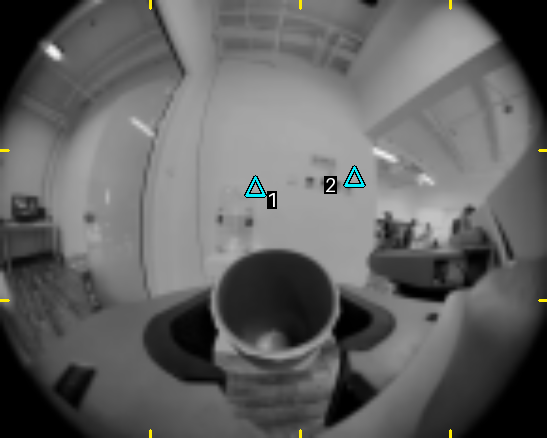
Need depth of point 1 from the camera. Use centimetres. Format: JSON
{"result_cm": 101.9}
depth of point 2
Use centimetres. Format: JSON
{"result_cm": 115.2}
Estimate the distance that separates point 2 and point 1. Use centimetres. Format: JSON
{"result_cm": 99.1}
